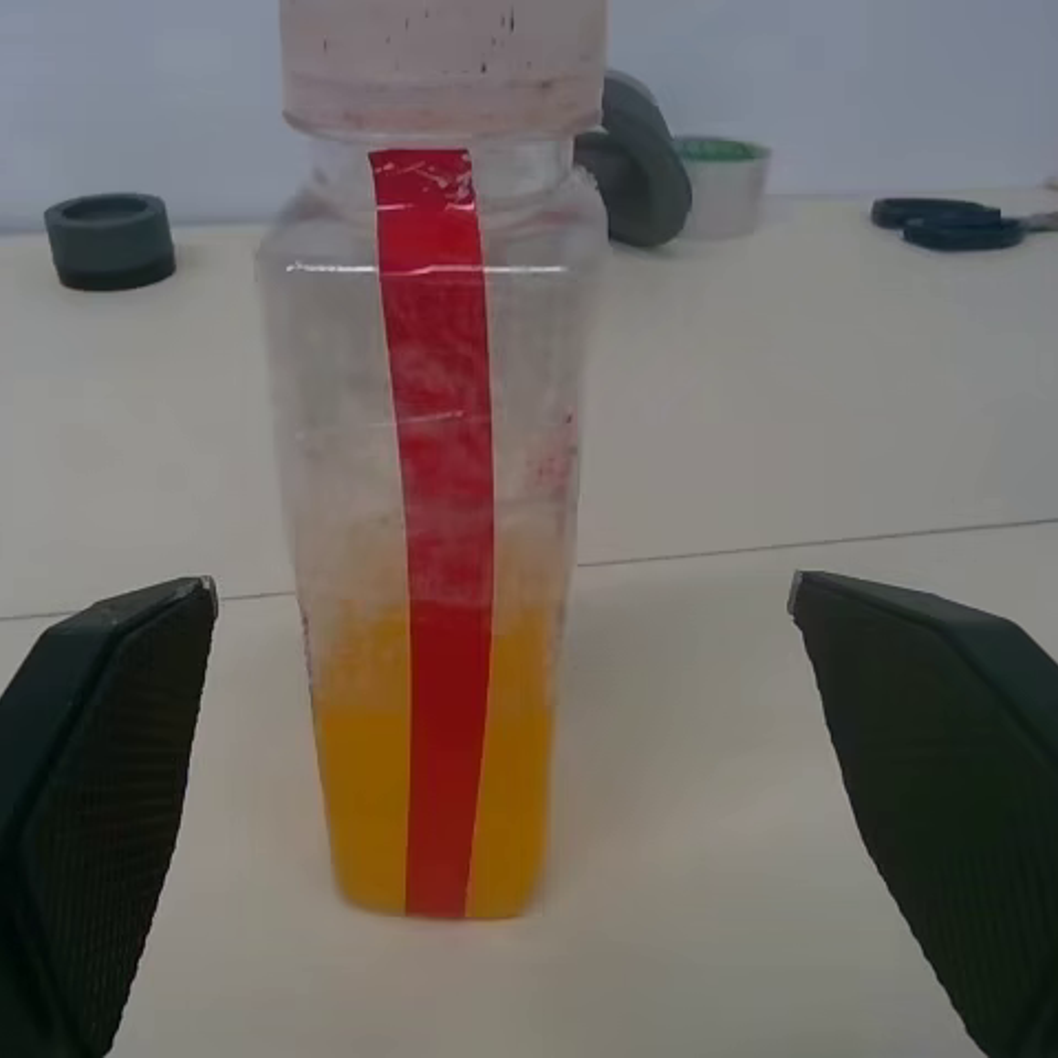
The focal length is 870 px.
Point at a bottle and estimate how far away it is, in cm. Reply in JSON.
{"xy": [428, 270], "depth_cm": 10.3}
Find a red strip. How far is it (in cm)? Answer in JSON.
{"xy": [428, 225], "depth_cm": 10.4}
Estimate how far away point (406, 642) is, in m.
0.133
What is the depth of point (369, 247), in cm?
10.4
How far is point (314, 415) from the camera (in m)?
0.116
